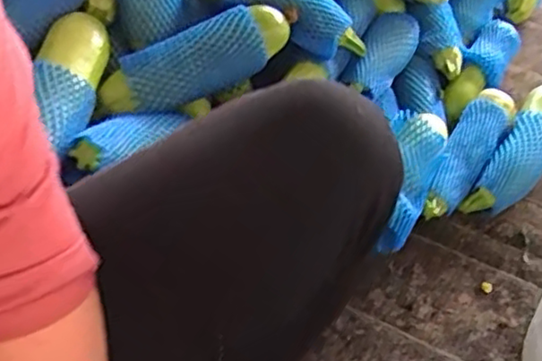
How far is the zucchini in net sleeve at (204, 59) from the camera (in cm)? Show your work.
Opposite edges: (99, 106), (288, 23)
True size ≈ 24.7 cm
Apparent size = √((288 − 99)² + (106 − 23)²) = 206 px
Focal length ≈ 650 px
Distance = focal length × true size ÷ apparent size = 650 × 24.7 ÷ 206 = 77.9 cm
